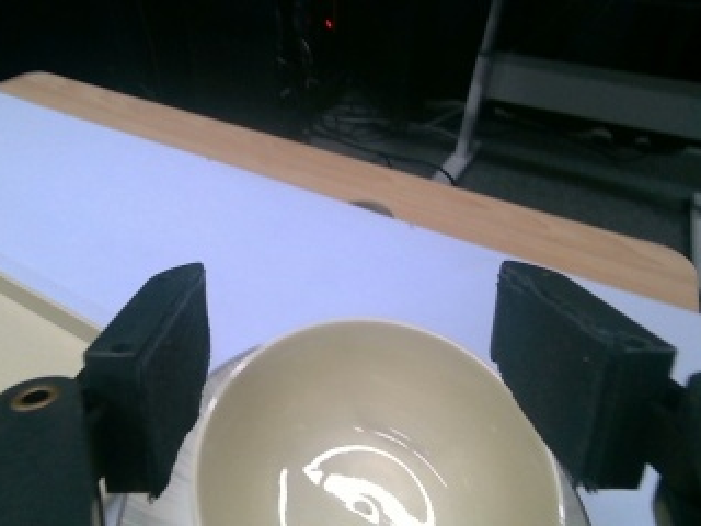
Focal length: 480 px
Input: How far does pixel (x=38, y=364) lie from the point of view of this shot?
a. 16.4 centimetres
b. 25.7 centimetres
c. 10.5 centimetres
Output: b
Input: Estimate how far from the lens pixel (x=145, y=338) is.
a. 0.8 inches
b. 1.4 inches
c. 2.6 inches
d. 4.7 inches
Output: c
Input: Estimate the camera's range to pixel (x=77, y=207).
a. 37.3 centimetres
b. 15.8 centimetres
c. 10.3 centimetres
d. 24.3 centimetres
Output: a
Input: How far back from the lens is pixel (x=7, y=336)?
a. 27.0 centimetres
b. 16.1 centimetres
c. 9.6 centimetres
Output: a
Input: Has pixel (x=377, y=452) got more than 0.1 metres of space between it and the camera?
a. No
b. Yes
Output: b
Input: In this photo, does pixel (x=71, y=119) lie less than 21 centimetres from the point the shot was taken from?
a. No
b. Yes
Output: a
